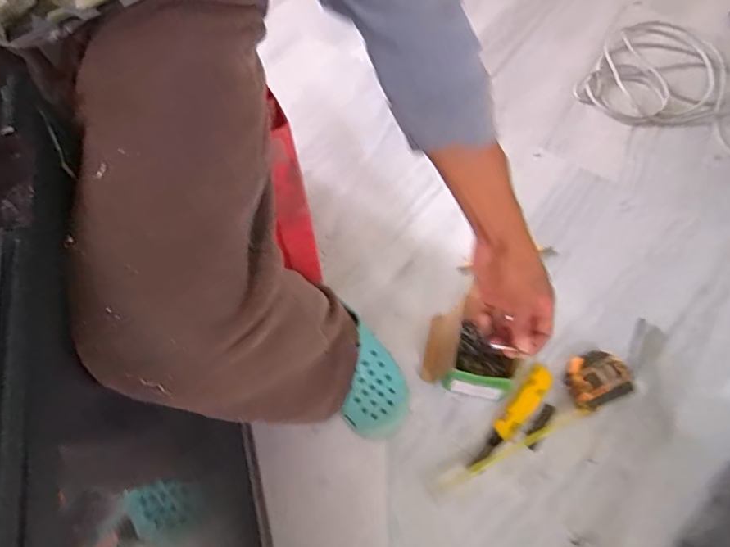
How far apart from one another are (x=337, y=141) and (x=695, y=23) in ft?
3.50

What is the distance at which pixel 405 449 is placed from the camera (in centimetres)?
66.9

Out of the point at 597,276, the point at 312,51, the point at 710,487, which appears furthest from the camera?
the point at 312,51

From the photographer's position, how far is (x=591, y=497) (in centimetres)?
63.7

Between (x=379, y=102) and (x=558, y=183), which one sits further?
(x=379, y=102)

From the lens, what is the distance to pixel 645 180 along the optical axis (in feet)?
3.09

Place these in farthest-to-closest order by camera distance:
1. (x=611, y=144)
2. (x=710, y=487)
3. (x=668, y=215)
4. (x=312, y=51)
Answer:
(x=312, y=51) → (x=611, y=144) → (x=668, y=215) → (x=710, y=487)

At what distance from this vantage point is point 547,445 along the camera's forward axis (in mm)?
667

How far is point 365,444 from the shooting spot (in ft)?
2.18

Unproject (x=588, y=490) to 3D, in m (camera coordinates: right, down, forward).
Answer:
(0.316, 0.306, 0.642)

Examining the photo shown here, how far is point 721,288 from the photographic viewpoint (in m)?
0.79

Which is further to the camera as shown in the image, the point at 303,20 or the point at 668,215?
the point at 303,20

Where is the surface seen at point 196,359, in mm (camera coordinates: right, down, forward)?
(-98, 50, 269)

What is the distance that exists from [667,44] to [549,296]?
114.8 cm

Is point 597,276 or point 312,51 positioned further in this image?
point 312,51

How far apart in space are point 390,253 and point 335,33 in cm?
58.4

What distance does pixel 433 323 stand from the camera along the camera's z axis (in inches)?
29.85

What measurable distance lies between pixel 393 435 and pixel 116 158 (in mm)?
532

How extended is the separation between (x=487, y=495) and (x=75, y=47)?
68.4 cm

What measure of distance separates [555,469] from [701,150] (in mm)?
800

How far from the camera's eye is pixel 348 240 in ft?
2.76

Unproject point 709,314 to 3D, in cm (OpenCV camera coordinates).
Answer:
(58.0, 7.0, 76.3)

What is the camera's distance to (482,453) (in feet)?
2.18
